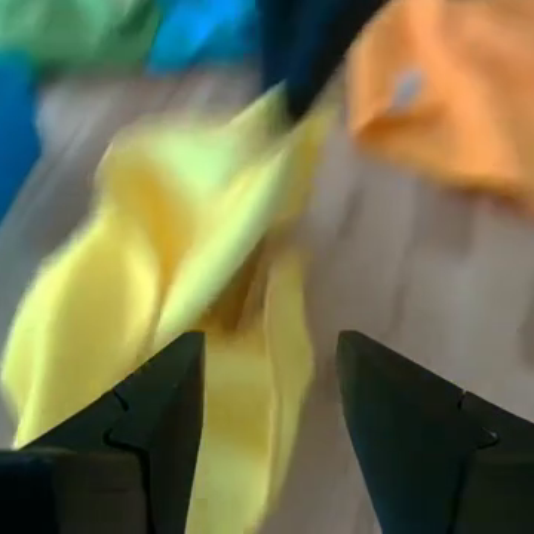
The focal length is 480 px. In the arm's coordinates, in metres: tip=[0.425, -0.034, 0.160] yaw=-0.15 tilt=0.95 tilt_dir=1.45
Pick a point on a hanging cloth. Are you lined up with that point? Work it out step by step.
Hanging cloth: at (187, 252)
Going straight down, the gripper lands at: (273, 480)
Offset right in the picture: about -0.032 m
Offset up in the picture: about 0.072 m
Picture right, in the arm's axes = (cos(yaw), sin(yaw)) = (cos(-0.15), sin(-0.15)) = (0.989, -0.149)
Picture up, in the arm's axes = (-sin(yaw), cos(yaw)) = (0.149, 0.989)
Move = offset right * picture right + offset up * picture up = -0.032 * (0.989, -0.149) + 0.072 * (0.149, 0.989) = (-0.021, 0.076) m
New position = tip + move = (0.425, -0.034) + (-0.021, 0.076) = (0.404, 0.042) m
Distance to move = sqrt((-0.021)^2 + 0.076^2) = 0.079 m
Lined up (within 0.02 m)? 0.079 >= 0.02, so no
